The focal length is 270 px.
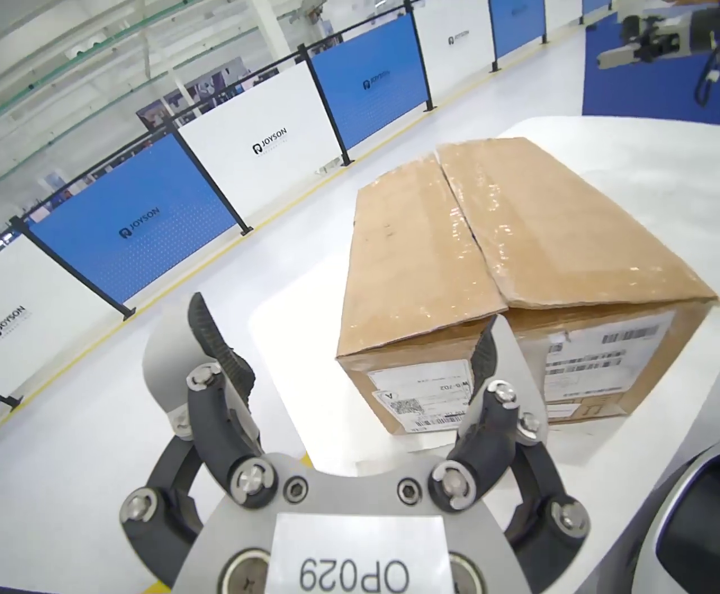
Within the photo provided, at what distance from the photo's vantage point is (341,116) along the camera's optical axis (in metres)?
2.78

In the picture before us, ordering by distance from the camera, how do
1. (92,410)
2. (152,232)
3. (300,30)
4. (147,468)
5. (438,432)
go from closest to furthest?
(438,432)
(147,468)
(92,410)
(152,232)
(300,30)

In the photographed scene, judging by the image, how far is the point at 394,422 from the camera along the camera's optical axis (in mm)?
289

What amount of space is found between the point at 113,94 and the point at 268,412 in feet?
20.88

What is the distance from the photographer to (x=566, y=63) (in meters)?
2.72

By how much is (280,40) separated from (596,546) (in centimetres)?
354.0

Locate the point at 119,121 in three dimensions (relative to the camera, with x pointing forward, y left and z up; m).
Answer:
(4.550, 4.101, 3.228)

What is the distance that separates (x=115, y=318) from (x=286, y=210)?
1.92m

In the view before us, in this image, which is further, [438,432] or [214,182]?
[214,182]

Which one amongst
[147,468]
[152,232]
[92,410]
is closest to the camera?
[147,468]

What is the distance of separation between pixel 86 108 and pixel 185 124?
4169 millimetres

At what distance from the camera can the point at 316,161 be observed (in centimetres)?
285.4

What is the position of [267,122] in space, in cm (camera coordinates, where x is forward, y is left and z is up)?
(245.7, 73.4, 165.8)

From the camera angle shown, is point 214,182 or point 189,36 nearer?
point 214,182

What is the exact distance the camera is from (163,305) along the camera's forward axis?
7.770 ft

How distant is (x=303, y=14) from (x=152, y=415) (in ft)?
19.10

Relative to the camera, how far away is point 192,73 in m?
4.75

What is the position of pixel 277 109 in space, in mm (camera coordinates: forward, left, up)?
(2459, 647, 1778)

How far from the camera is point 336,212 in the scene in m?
2.26

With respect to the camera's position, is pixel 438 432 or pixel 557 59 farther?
pixel 557 59

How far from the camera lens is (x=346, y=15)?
13.108 feet

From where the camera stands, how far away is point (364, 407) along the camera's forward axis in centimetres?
34.3

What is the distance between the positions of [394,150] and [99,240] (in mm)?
2834
